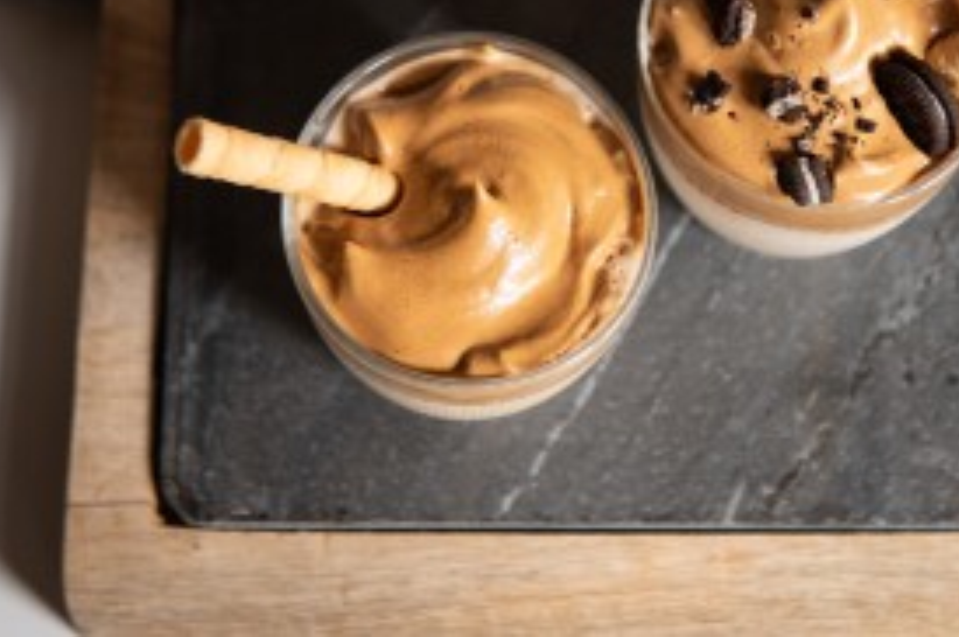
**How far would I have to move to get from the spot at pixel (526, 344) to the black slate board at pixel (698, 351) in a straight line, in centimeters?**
6.2 centimeters

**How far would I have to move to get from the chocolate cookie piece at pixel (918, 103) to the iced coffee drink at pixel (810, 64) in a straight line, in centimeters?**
2.6 centimeters

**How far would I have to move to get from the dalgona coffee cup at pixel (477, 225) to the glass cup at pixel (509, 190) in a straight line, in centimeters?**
1.3 centimeters

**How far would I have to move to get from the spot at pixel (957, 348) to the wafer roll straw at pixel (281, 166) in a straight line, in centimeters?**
18.3 centimeters

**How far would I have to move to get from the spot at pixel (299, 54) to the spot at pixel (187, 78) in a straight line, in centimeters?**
2.9 centimeters

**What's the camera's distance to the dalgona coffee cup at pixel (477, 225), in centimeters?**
60.6 centimeters

